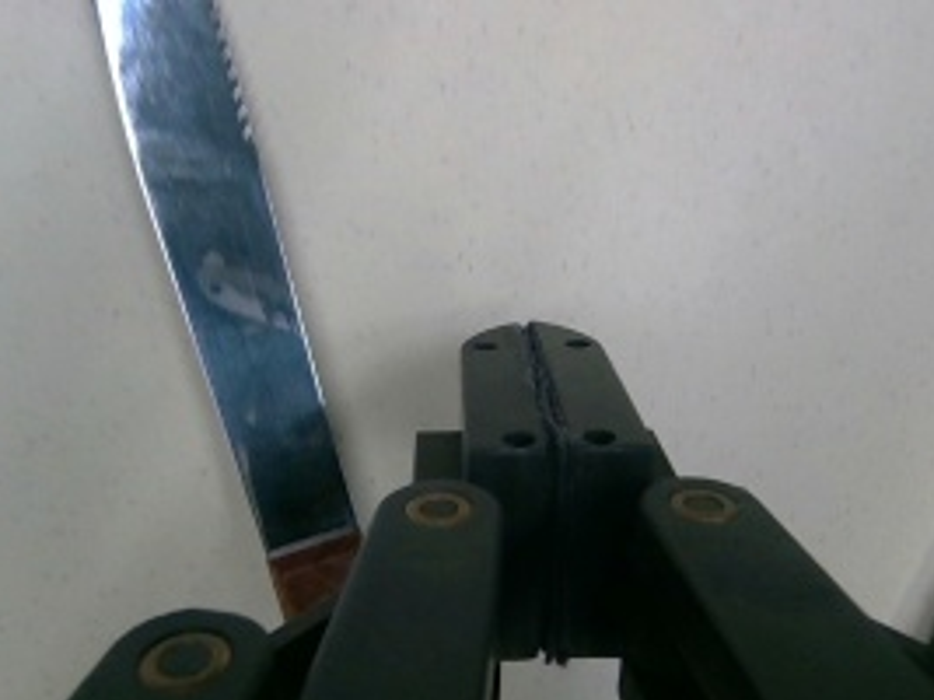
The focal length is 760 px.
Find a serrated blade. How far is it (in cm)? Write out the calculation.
Pixel: (187, 117)
Endpoints: (185, 310), (289, 282)
Apparent size = √((289 − 185)² + (310 − 282)²) = 108 px
Real size ≈ 1.5 cm
Depth = focal length × real size / apparent size = 760 × 1.5 / 108 = 10.6 cm
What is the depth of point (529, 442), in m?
0.081
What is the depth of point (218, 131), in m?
0.102
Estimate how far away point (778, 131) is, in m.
0.120
